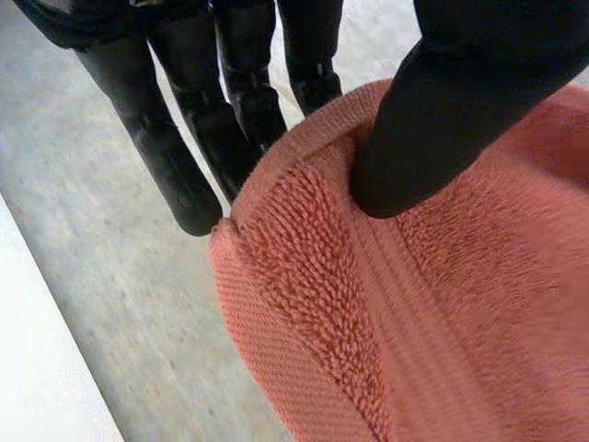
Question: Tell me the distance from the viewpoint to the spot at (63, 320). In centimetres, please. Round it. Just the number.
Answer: 60

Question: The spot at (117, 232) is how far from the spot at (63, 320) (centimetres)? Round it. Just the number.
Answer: 17

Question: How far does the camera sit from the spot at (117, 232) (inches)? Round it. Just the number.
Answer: 26

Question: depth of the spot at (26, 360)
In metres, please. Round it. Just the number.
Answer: 0.52

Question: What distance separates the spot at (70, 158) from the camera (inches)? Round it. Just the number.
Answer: 29

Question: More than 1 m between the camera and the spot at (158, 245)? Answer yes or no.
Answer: no

